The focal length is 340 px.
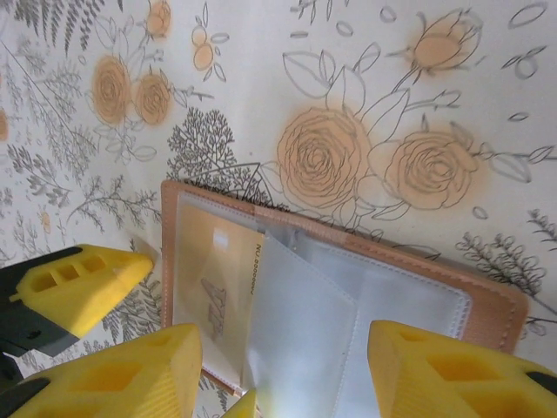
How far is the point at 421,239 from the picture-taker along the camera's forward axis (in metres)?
0.117

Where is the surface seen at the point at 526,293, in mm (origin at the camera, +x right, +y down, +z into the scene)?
(75, 26, 102)

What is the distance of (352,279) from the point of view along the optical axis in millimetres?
133

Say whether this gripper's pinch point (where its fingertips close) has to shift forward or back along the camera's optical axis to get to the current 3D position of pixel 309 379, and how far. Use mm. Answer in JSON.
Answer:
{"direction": "forward", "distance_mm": 38}

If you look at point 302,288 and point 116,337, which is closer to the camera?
point 302,288

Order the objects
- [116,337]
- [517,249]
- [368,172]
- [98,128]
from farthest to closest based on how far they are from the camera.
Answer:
1. [116,337]
2. [98,128]
3. [368,172]
4. [517,249]

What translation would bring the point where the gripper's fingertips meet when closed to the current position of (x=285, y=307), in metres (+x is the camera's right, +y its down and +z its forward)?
(0.000, 0.004, 0.043)

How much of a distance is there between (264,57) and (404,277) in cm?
10.4

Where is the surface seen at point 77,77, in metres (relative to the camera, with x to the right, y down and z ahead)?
(-0.135, -0.087, 0.223)

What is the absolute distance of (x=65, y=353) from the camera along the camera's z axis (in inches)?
11.57

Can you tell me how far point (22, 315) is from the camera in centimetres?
15.8

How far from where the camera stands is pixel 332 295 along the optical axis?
0.125m

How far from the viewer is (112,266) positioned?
0.601 feet

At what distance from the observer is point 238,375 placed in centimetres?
17.1

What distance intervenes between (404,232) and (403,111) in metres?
0.042

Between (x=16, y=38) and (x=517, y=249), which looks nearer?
(x=517, y=249)

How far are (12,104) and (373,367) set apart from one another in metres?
0.342

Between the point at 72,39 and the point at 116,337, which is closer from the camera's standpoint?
the point at 72,39

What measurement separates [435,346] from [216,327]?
0.416ft

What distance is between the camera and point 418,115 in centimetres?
11.3

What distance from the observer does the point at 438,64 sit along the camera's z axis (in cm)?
10.7

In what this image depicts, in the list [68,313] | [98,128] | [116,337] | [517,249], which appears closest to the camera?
[517,249]

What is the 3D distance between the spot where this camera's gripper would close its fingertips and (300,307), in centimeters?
3.9

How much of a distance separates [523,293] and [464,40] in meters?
0.079

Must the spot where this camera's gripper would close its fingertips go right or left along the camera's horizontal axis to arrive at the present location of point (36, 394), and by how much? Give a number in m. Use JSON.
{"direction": "left", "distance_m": 0.044}

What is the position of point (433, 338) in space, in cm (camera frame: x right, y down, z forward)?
(3.5, 3.0, 7.8)

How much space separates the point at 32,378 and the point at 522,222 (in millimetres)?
129
